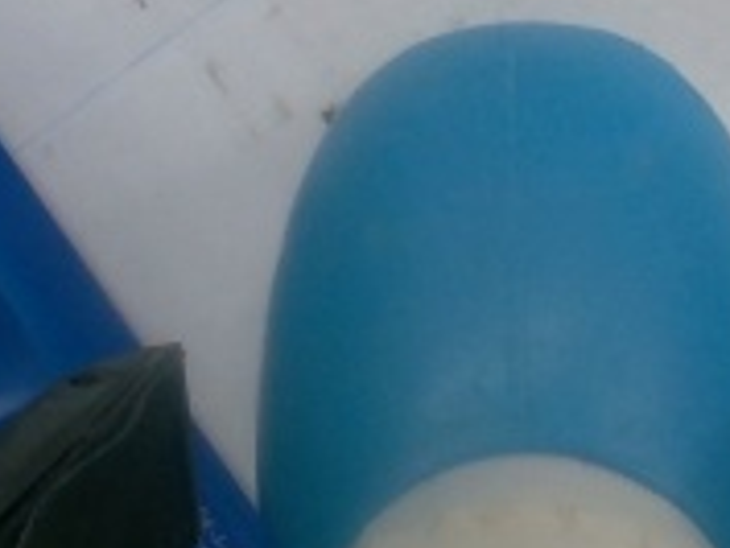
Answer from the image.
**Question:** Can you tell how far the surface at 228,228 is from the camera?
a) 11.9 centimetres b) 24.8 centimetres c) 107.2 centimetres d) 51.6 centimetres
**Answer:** b

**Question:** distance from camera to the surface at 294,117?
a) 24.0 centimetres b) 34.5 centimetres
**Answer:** a

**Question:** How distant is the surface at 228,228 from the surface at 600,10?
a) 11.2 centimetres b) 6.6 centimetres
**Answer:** a

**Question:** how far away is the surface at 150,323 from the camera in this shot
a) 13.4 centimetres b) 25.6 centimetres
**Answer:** b

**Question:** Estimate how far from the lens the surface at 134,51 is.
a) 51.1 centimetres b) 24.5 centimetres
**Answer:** b

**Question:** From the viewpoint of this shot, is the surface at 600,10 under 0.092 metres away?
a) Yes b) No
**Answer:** b

